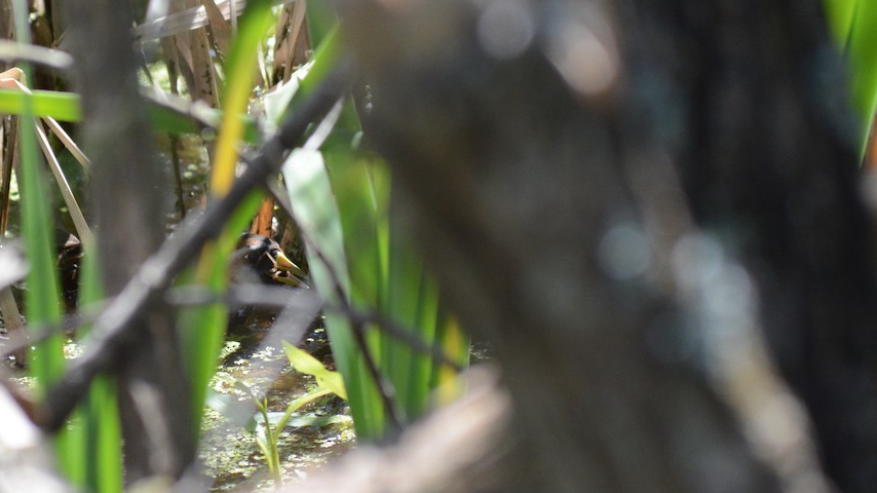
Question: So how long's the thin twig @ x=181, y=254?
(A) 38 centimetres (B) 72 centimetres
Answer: (A)

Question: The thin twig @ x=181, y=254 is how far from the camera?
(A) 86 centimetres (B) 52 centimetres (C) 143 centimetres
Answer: (C)

